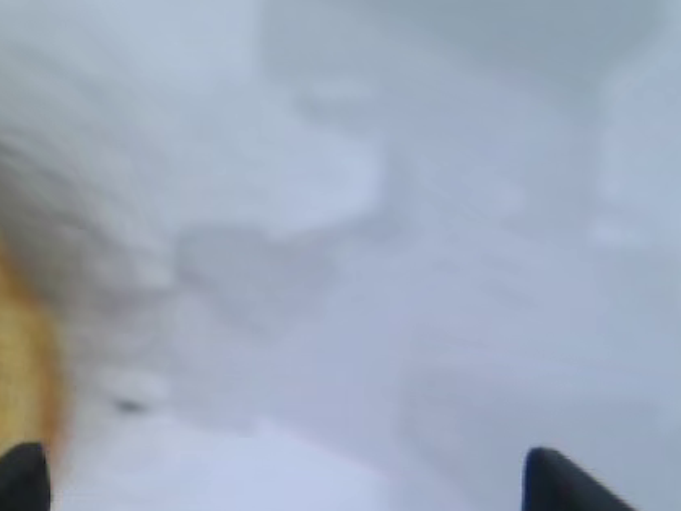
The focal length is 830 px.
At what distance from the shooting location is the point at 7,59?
8.86 inches

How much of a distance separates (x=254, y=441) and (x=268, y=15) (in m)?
0.11

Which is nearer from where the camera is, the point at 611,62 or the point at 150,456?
the point at 611,62

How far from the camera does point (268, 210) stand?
220mm

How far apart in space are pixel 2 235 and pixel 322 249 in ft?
0.30

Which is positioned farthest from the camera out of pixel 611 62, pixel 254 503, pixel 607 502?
pixel 254 503

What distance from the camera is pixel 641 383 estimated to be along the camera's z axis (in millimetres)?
211

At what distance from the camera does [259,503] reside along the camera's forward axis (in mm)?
232

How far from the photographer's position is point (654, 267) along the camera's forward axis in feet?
0.68

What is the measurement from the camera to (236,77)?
216mm

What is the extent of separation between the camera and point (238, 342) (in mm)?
226

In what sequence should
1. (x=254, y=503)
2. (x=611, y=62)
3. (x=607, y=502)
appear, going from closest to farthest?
1. (x=607, y=502)
2. (x=611, y=62)
3. (x=254, y=503)

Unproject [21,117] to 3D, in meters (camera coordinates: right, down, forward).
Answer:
(-0.087, -0.038, 0.227)

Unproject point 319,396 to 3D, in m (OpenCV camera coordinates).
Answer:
(-0.006, 0.038, 0.225)

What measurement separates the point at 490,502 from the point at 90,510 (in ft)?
0.38

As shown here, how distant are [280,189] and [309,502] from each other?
0.286 feet

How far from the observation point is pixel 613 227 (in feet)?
0.68

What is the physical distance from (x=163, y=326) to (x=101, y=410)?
3.3cm

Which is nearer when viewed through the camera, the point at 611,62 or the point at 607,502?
the point at 607,502

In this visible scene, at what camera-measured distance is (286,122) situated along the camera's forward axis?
0.22 metres

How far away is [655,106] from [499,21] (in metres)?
0.04

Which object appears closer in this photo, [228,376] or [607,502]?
[607,502]

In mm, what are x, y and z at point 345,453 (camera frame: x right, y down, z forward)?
(1, 54, 226)
